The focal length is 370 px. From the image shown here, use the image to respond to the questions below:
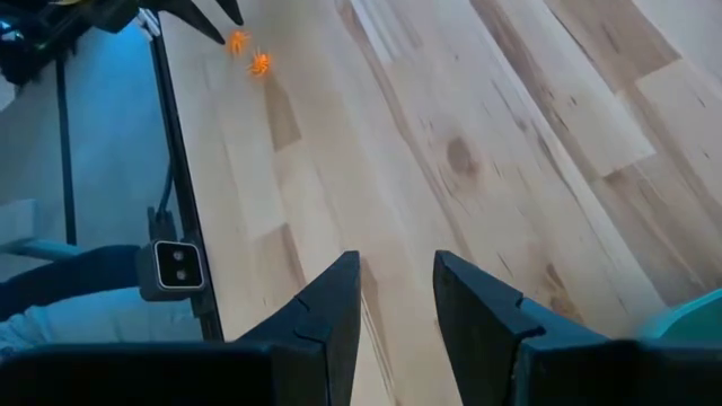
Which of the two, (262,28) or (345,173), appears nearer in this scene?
(345,173)

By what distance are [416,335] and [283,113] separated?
234 millimetres

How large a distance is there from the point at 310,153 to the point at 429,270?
0.148 m

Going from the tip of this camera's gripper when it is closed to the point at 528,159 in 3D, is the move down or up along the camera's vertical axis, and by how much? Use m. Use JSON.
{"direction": "up", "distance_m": 0.050}

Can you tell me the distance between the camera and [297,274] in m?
0.309

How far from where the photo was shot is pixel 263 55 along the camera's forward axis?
379 mm

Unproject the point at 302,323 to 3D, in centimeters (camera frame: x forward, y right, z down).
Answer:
(6.3, -1.1, 2.1)

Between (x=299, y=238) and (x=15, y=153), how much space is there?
8.897ft

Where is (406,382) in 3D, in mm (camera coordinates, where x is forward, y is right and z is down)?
(257, 27, 127)

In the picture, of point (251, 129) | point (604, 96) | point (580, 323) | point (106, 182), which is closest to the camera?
point (580, 323)

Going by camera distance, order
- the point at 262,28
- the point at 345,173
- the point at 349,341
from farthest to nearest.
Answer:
the point at 262,28
the point at 345,173
the point at 349,341

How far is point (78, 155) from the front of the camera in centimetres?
186.7

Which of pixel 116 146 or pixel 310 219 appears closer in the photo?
pixel 310 219

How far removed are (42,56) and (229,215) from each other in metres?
0.471

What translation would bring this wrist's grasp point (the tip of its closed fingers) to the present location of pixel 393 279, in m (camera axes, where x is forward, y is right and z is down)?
(0.168, 0.008, 0.039)

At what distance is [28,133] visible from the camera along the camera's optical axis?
2.109 m

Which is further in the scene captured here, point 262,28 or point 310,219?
point 262,28

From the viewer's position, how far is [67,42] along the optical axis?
0.540 metres

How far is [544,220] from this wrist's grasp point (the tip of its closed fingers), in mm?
175

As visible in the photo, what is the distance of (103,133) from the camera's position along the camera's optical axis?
71.70 inches

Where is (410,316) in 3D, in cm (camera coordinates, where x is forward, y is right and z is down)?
(26.6, 3.0, 8.2)

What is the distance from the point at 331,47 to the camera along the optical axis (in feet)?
1.141

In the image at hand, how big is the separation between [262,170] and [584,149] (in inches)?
10.53

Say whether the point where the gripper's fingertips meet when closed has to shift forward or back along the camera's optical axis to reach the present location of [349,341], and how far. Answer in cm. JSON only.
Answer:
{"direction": "back", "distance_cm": 3.1}

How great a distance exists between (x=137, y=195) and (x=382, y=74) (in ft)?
5.453

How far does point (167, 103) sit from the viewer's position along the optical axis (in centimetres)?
42.2

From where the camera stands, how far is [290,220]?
32.3 centimetres
